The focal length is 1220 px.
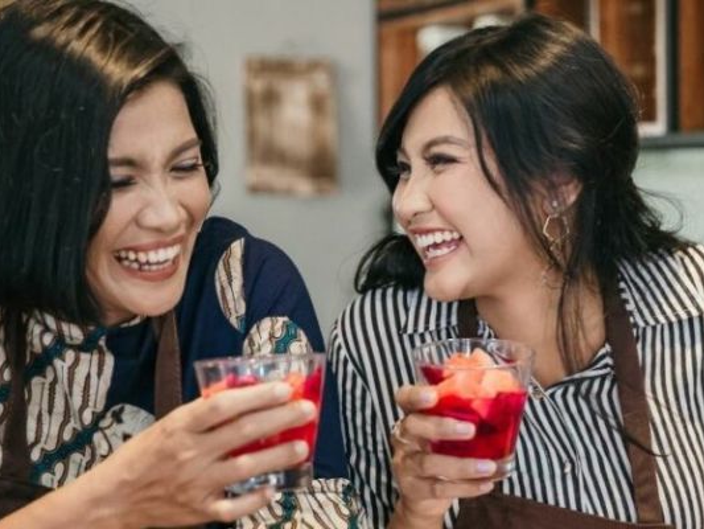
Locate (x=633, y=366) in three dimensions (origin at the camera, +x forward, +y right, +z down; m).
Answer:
(1.89, 0.44, 0.16)

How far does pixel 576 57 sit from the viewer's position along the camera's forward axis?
75.3 inches

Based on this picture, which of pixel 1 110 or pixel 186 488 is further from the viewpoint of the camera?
pixel 1 110

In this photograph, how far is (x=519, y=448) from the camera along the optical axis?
1887mm

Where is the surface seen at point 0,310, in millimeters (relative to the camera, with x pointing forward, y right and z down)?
(1699, -482, 63)

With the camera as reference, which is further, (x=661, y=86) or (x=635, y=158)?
(x=661, y=86)

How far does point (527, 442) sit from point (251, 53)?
3.84 meters

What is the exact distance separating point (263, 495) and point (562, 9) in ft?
9.52

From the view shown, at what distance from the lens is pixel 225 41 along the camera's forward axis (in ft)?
17.8

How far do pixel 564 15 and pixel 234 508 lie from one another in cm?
290

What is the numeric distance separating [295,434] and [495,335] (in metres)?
0.78

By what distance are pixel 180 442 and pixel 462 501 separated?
69 centimetres

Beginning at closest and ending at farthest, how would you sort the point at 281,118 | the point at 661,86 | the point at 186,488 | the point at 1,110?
the point at 186,488
the point at 1,110
the point at 661,86
the point at 281,118

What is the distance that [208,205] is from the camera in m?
1.67

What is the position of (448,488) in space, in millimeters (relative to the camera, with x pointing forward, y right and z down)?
(1515, 120, 279)

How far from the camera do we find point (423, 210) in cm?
183

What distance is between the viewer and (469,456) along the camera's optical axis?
1.44 metres

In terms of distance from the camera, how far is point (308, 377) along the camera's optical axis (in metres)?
1.27

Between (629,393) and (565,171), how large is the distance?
1.19 ft

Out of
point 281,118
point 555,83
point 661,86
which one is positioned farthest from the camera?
point 281,118

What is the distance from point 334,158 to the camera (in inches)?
219

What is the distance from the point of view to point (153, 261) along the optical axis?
1611 millimetres

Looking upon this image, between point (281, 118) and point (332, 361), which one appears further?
point (281, 118)
